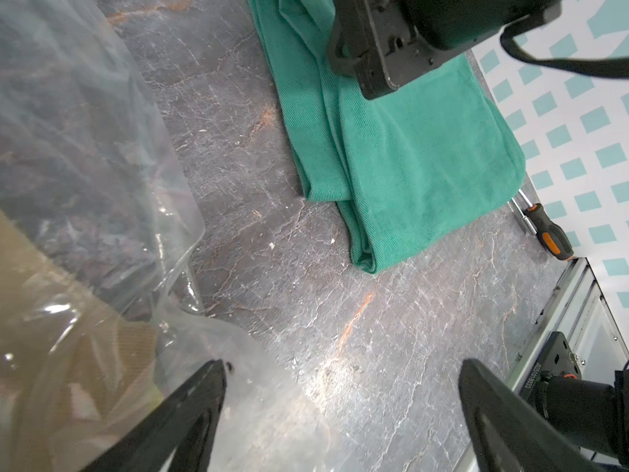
Q1. Give me the range from the camera to the spot at pixel x=453, y=133. [cm] Roughly is fine.
A1. Depth: 29 cm.

Q2. Need depth of the spot at pixel x=357, y=368 from the camera. [cm] Roughly is fine.
A2. It's roughly 21 cm from the lens.

Q3. Estimate the distance from the camera to the spot at pixel x=24, y=196. [cm] Roughly is fine.
A3. Its depth is about 15 cm.

Q4. Which sits closer to the camera, the spot at pixel x=398, y=28 or the spot at pixel x=375, y=406, in this frame?
A4. Going with the spot at pixel x=398, y=28.

Q5. Judging from the image, how far is the spot at pixel x=522, y=424 from the spot at pixel x=528, y=114 (cm)? Roughly is fine.
A5. Approximately 59 cm.

Q6. Estimate the distance from the camera to the spot at pixel x=522, y=424. [cm] Roughly is fine.
A6. 6 cm.

Q7. If I'm looking through this camera, how far away is the spot at pixel x=528, y=114 (cm)? Roughly is fine.
A7. Estimated at 46 cm.

Q8. Let me check the distance from the spot at pixel x=375, y=406 to the spot at pixel x=24, y=196. [cm] Roughly is fine.
A8. Around 25 cm.

